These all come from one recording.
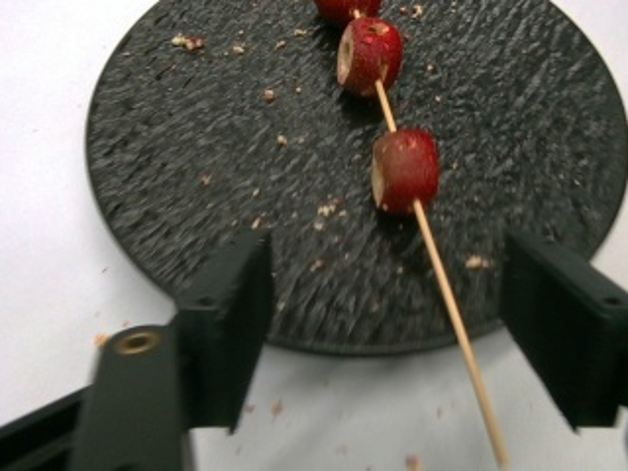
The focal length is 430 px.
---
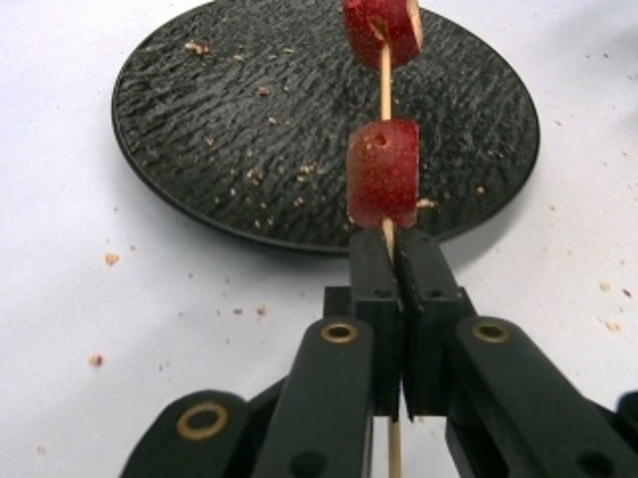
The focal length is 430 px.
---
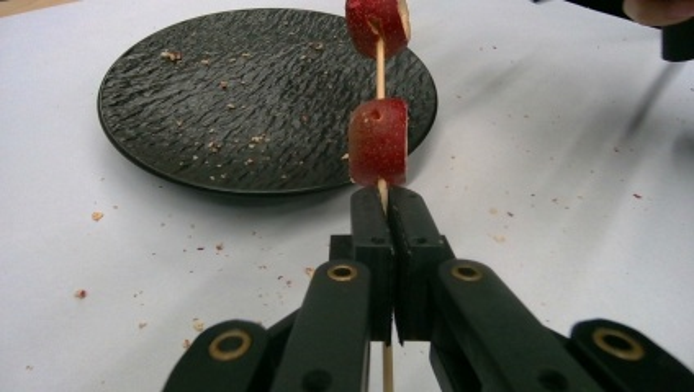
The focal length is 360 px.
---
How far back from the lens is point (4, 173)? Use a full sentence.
Seen from the camera, point (4, 173) lies at a depth of 7.4in.
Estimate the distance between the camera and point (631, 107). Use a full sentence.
Seen from the camera, point (631, 107) lies at a depth of 11.1in.
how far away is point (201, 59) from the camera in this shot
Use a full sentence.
Point (201, 59) sits 10.0in from the camera.
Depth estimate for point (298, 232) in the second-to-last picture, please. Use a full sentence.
The distance from the camera to point (298, 232) in the second-to-last picture is 6.5in.
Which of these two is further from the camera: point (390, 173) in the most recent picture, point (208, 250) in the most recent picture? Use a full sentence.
Of point (390, 173) in the most recent picture and point (208, 250) in the most recent picture, the more distant from the viewpoint is point (208, 250) in the most recent picture.
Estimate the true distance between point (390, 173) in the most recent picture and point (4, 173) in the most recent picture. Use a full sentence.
The Euclidean distance from point (390, 173) in the most recent picture to point (4, 173) in the most recent picture measures 8.4in.
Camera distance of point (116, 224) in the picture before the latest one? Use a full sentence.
The range from the camera to point (116, 224) in the picture before the latest one is 7.5in.
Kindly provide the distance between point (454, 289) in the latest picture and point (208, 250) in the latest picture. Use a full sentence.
Point (454, 289) in the latest picture and point (208, 250) in the latest picture are 5.3in apart.
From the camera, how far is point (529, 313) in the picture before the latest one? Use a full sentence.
From the lens, point (529, 313) in the picture before the latest one is about 6.7in away.
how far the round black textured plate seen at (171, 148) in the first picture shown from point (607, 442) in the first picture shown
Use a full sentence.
Going straight from the round black textured plate seen at (171, 148) in the first picture shown to point (607, 442) in the first picture shown covers 7.1in.
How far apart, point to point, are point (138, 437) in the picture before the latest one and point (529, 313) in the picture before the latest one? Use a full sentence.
A straight line from point (138, 437) in the picture before the latest one to point (529, 313) in the picture before the latest one would be 5.9in long.
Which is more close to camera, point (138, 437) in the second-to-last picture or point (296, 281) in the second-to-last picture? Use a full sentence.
Between point (296, 281) in the second-to-last picture and point (138, 437) in the second-to-last picture, the nearer to the camera turns out to be point (138, 437) in the second-to-last picture.
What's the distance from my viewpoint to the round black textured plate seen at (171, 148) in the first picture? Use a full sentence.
Measured from the camera, the round black textured plate seen at (171, 148) in the first picture is 6.6in away.
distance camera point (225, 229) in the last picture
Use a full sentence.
Point (225, 229) in the last picture sits 7.0in from the camera.
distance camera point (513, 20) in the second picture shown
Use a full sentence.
From the look of it, point (513, 20) in the second picture shown is 12.5in from the camera.
